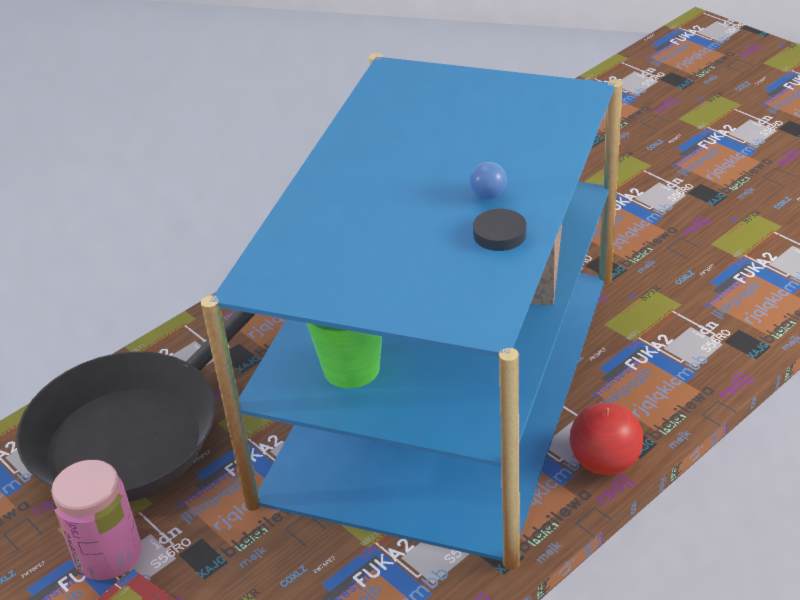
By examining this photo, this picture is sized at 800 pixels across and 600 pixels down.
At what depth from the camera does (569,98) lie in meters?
1.51

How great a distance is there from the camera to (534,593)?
134.9cm

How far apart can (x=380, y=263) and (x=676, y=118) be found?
90.6 centimetres

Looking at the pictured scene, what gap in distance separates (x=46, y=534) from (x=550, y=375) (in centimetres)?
63.5

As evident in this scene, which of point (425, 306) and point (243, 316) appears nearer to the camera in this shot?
point (425, 306)

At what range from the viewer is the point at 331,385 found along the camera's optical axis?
1.38 meters

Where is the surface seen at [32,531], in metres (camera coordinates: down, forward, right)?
(0.267, 1.451, -0.424)

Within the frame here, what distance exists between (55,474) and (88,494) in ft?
0.68

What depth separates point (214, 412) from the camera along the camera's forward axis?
1.52m

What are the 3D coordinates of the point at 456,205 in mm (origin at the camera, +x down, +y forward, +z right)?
(-102, 1357, 61)

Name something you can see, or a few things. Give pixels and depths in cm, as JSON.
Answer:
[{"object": "ball", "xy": [488, 180], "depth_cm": 133.4}, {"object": "jar", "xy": [96, 519], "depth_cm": 132.3}]

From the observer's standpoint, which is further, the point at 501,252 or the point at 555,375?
the point at 555,375

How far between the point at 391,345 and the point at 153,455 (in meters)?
0.34

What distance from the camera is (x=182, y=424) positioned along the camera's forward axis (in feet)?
5.12

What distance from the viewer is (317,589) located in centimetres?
136.2

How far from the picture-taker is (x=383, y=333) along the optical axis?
1209mm

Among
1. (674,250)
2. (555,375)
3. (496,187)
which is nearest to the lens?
(496,187)

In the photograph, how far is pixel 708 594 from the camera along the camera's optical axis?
7.508 feet
